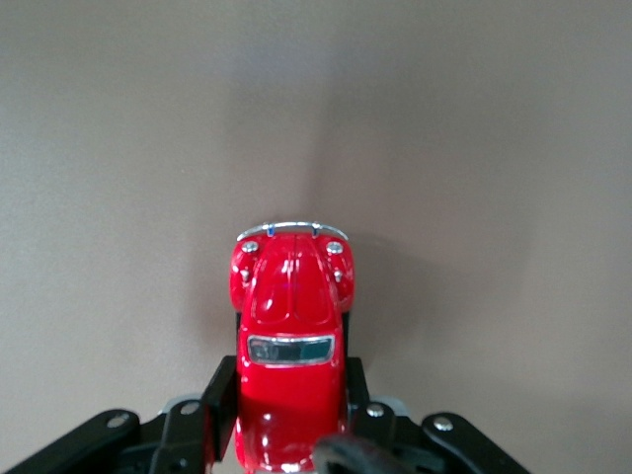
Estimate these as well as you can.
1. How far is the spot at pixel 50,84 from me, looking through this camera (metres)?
0.152 metres from the camera.
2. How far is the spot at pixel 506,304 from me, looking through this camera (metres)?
0.171 metres from the camera.
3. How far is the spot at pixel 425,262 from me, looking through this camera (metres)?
0.167 metres from the camera.
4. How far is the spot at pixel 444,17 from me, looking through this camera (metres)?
0.158 metres from the camera.
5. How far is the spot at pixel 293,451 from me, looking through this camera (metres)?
0.128 metres from the camera.
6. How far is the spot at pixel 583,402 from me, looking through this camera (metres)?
0.178 metres from the camera.
